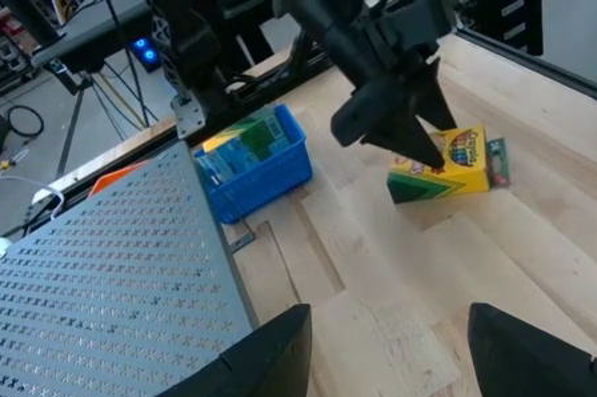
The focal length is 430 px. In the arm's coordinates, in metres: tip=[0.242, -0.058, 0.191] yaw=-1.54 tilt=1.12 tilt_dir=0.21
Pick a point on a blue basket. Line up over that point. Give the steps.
Blue basket: pixel (283, 172)
Going straight down, the gripper lands: below the picture
Gap right in the picture ≈ -0.163 m
Gap up in the picture ≈ 0.340 m
Picture right, in the arm's axes = (cos(yaw), sin(yaw)) = (cos(-1.54), sin(-1.54)) = (0.031, -1.000)
Picture up, in the arm's axes = (-sin(yaw), cos(yaw)) = (1.000, 0.031)
Move = gap right × picture right + gap up × picture up = -0.163 × (0.031, -1.000) + 0.340 × (1.000, 0.031) = (0.335, 0.174) m
Target = tip + move = (0.242, -0.058) + (0.335, 0.174) = (0.577, 0.116) m
Length of the move = √(0.335² + 0.174²) = 0.377 m
Lined up already (within 0.02 m)? 0.377 ≥ 0.02, so no
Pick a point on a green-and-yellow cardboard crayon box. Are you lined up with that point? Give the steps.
Green-and-yellow cardboard crayon box: pixel (419, 181)
Going straight down, the gripper lands: below the picture
Gap right in the picture ≈ -0.012 m
Gap up in the picture ≈ 0.268 m
Picture right, in the arm's axes = (cos(yaw), sin(yaw)) = (cos(-1.54), sin(-1.54)) = (0.031, -1.000)
Picture up, in the arm's axes = (-sin(yaw), cos(yaw)) = (1.000, 0.031)
Move = gap right × picture right + gap up × picture up = -0.012 × (0.031, -1.000) + 0.268 × (1.000, 0.031) = (0.268, 0.020) m
Target = tip + move = (0.242, -0.058) + (0.268, 0.020) = (0.510, -0.038) m
Length of the move = √(0.268² + 0.020²) = 0.269 m
Lined up (within 0.02 m)? 0.269 ≥ 0.02, so no
